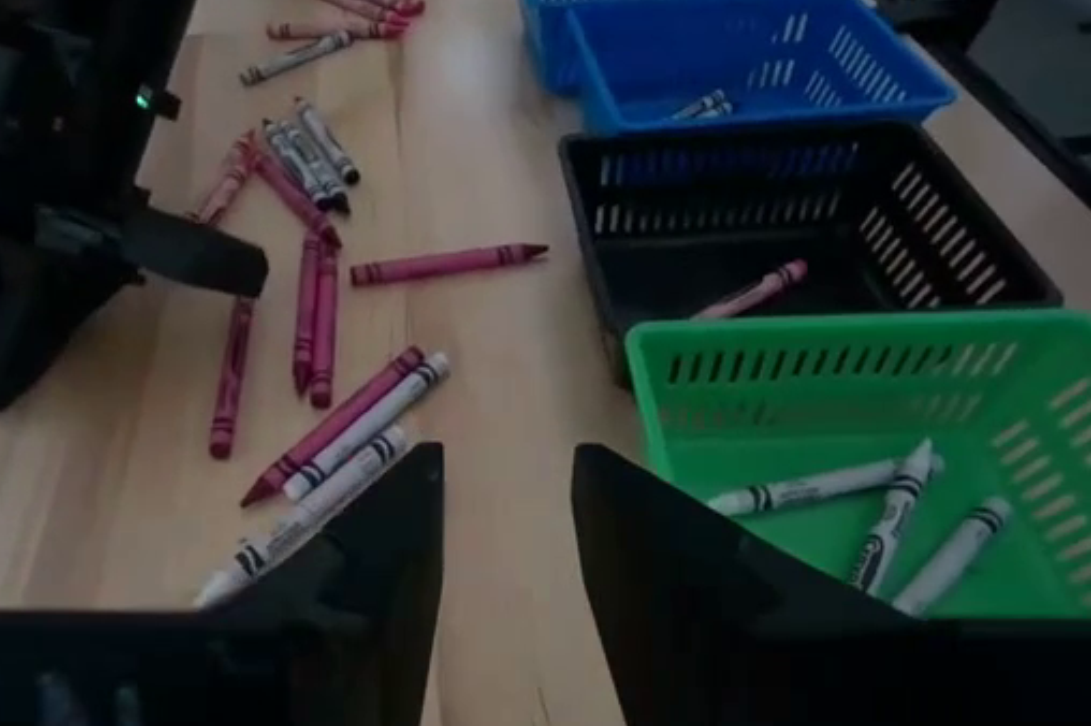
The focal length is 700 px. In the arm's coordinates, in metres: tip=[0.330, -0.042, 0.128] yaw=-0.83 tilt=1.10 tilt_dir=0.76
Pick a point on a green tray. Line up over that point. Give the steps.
Green tray: at (877, 398)
Going straight down, the gripper lands at: (504, 722)
Gap right in the picture ≈ 0.138 m
Gap up in the picture ≈ 0.099 m
Picture right, in the arm's axes = (cos(yaw), sin(yaw)) = (cos(-0.83), sin(-0.83)) = (0.675, -0.738)
Picture up, in the arm's axes = (-sin(yaw), cos(yaw)) = (0.738, 0.675)
Move = gap right × picture right + gap up × picture up = 0.138 × (0.675, -0.738) + 0.099 × (0.738, 0.675) = (0.166, -0.035) m
New position = tip + move = (0.330, -0.042) + (0.166, -0.035) = (0.496, -0.077) m
Distance to move = √(0.166² + (-0.035)²) = 0.170 m
Lined up to begin with (within 0.02 m)? 0.170 ≥ 0.02, so no
